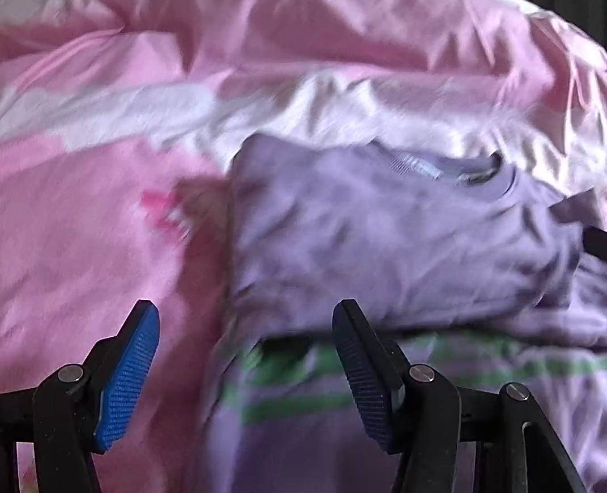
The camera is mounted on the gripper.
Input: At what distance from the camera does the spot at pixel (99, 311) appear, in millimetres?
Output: ~160 mm.
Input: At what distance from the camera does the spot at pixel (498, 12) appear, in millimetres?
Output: ~362 mm.
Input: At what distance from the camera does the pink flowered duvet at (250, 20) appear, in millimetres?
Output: ~367 mm.
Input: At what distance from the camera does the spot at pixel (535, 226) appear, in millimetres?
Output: ~259 mm.
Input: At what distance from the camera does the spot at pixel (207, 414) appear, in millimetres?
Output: ~126 mm.
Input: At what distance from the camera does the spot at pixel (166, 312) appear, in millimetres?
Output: ~173 mm.
